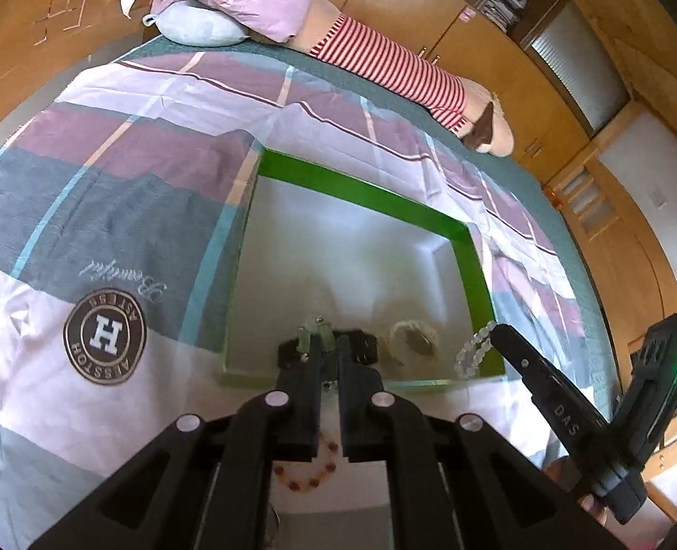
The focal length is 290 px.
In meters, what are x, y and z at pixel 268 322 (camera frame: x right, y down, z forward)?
(-0.062, 0.043, 0.247)

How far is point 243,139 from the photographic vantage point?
0.33 meters

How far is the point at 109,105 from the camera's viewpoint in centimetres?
26.6

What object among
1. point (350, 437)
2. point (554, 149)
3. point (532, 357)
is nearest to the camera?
point (350, 437)

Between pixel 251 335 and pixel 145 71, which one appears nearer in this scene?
pixel 251 335

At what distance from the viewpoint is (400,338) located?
275 millimetres

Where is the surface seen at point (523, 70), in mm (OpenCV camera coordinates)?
(820, -881, 800)

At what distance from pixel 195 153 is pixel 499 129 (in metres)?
0.98

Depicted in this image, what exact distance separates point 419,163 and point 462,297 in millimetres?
314

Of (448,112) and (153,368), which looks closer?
(153,368)

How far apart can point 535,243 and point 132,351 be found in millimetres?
922

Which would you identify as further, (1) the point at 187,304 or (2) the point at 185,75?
(2) the point at 185,75

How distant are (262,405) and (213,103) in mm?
459

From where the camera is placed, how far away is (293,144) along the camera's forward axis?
39.1cm

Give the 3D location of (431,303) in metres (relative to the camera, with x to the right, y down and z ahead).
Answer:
(0.122, 0.037, 0.358)

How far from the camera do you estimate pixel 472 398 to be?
0.31 meters

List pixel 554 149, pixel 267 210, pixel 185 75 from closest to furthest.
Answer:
pixel 267 210
pixel 185 75
pixel 554 149

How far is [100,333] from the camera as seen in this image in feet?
0.55

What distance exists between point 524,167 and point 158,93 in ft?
5.32

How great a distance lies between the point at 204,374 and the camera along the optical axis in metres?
0.20

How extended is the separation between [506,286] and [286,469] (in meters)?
0.43

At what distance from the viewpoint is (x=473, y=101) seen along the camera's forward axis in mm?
771

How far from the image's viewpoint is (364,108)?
1.892 feet
